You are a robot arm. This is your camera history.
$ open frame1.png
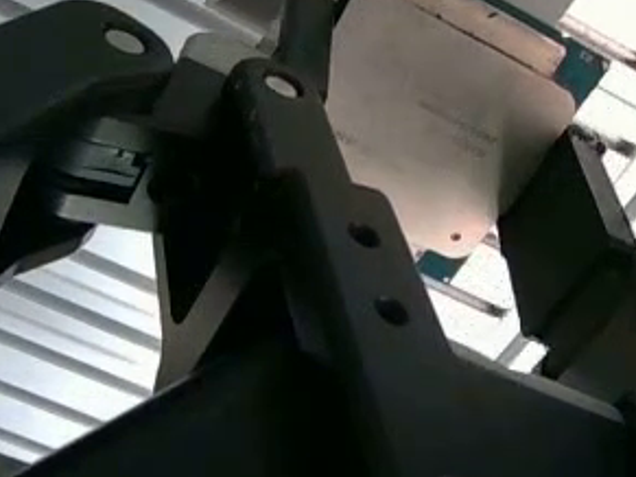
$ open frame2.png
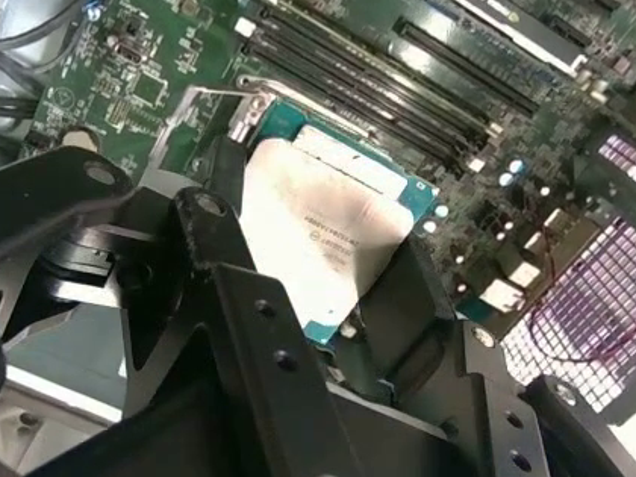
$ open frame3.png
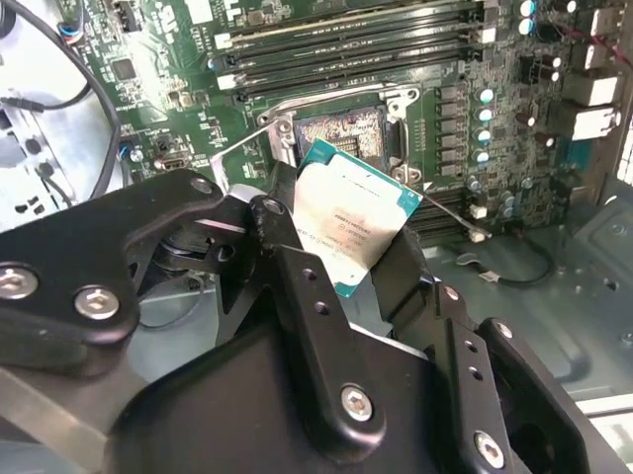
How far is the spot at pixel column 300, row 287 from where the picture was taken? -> 83mm.
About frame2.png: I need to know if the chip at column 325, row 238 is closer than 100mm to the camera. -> No.
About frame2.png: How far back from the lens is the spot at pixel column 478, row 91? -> 342mm.
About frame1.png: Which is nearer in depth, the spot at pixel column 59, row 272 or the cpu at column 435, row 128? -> The cpu at column 435, row 128.
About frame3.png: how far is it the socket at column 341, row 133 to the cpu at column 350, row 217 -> 124mm.
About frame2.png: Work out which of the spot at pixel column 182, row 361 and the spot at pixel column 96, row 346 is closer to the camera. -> The spot at pixel column 182, row 361.
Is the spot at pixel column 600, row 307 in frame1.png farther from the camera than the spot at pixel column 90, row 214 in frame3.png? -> Yes.
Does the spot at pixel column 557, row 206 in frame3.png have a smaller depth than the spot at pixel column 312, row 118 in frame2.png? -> No.
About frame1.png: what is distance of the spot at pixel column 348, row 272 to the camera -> 84mm.
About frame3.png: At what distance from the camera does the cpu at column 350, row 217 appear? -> 147mm.
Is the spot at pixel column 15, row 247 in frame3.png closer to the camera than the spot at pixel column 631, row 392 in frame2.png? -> Yes.
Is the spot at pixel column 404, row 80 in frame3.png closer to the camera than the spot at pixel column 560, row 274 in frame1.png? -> No.
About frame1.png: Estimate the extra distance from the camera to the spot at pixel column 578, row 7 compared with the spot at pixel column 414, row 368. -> 293mm.
